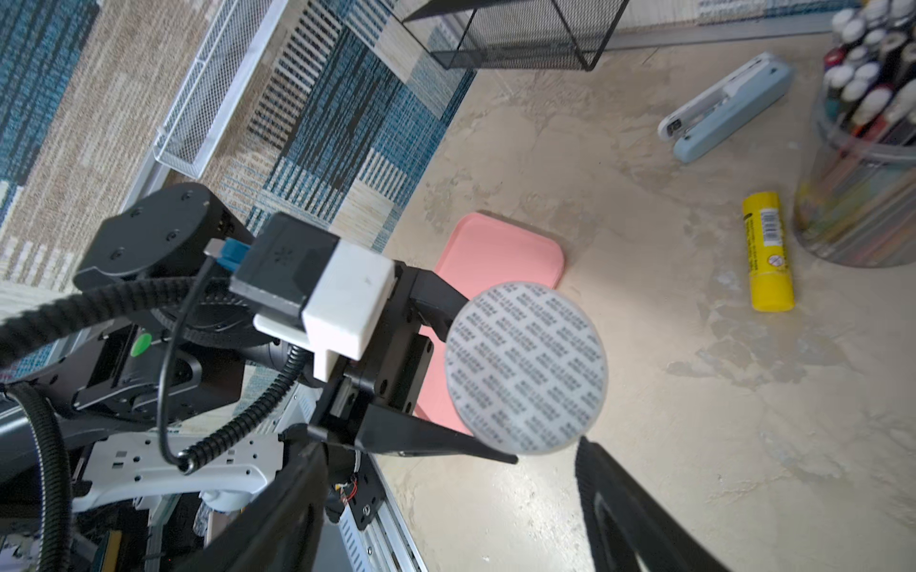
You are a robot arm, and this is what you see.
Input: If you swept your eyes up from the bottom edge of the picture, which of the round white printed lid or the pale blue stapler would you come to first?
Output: the round white printed lid
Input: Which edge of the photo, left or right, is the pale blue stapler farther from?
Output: left
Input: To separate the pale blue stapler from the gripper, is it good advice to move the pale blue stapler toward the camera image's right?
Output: yes
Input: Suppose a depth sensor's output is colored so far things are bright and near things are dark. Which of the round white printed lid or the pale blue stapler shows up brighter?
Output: the pale blue stapler
